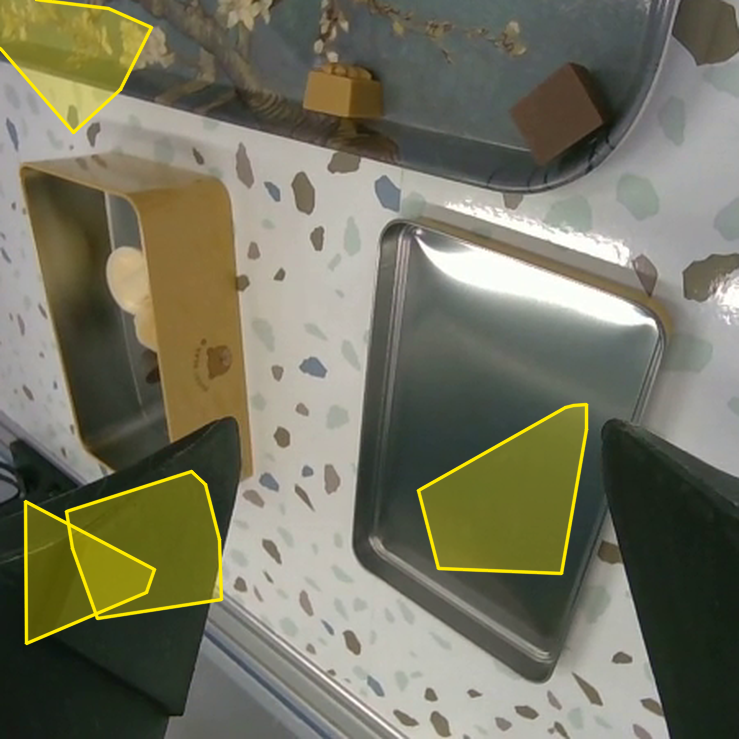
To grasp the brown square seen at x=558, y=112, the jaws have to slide right.
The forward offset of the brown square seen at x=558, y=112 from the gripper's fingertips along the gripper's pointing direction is 9.3 cm.
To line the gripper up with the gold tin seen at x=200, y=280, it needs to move 11.3 cm left.
